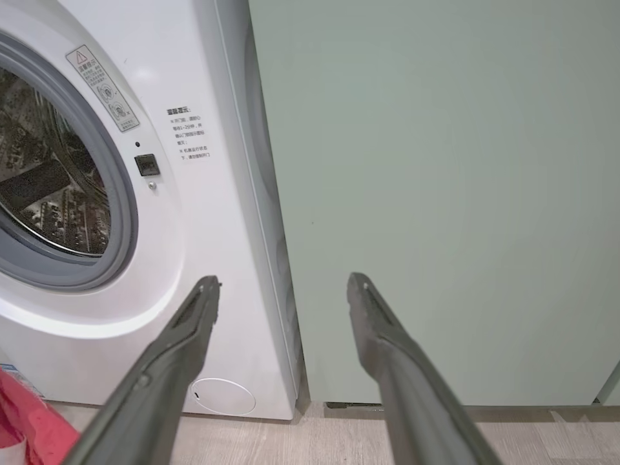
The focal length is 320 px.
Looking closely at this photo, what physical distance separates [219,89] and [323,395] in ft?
1.484

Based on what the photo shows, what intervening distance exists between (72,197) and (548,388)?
0.916m

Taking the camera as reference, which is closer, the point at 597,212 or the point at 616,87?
the point at 616,87

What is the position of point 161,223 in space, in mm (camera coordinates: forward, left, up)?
(356, 175, 10)

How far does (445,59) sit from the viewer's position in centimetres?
25.4

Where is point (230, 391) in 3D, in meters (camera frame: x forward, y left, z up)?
(0.497, 0.129, -0.260)

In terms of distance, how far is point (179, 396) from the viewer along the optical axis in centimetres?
6.8

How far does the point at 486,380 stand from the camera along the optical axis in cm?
44.7

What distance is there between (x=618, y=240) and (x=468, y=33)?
261 millimetres

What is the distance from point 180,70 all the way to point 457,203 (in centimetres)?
28.1

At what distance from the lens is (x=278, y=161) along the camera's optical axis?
299 millimetres

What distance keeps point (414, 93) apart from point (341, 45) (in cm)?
7.2

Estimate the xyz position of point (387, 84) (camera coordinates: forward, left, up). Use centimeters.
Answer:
(26.4, -6.4, 12.2)

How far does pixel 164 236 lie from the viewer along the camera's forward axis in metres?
0.365

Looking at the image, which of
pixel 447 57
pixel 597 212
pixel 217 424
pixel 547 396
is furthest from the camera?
pixel 217 424

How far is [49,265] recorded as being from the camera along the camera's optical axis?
44.6 centimetres

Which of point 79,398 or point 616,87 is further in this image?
point 79,398

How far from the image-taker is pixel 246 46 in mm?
259

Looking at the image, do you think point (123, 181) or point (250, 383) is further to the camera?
point (250, 383)

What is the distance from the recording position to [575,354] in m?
0.413

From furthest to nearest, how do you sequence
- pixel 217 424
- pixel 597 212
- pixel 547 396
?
pixel 217 424 → pixel 547 396 → pixel 597 212

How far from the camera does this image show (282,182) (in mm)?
309

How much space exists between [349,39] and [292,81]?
0.179 ft
